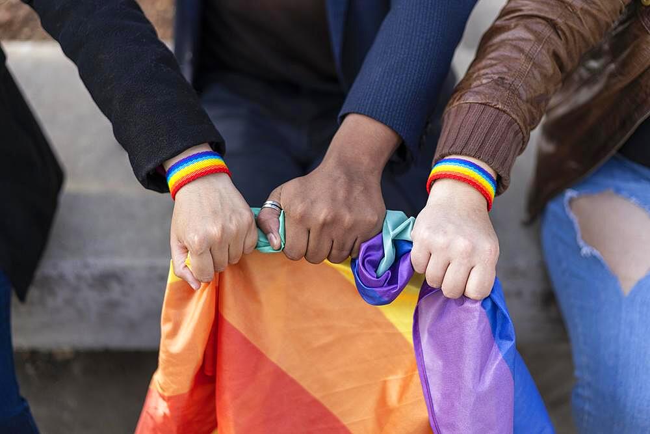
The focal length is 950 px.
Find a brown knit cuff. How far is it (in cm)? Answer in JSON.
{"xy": [481, 138], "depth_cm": 95.5}
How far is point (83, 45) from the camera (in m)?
0.997
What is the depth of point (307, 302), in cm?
98.0
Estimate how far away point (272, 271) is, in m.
0.970
